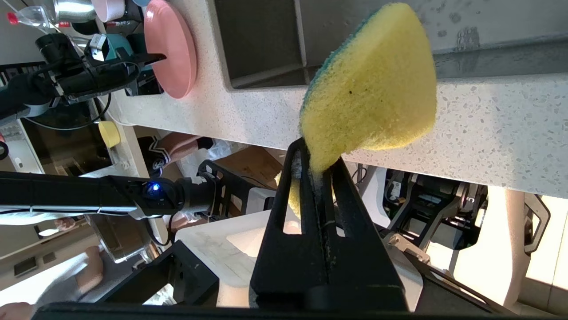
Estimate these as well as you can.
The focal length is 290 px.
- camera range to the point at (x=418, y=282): 37.7 cm
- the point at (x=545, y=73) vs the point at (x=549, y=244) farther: the point at (x=549, y=244)
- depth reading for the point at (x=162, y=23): 63.2 cm
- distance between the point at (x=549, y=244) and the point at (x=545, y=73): 106.7 cm
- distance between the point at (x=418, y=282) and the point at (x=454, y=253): 79.3 cm
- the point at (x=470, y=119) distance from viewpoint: 26.9 cm
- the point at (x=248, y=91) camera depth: 49.9 cm
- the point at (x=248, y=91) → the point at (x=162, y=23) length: 30.8 cm
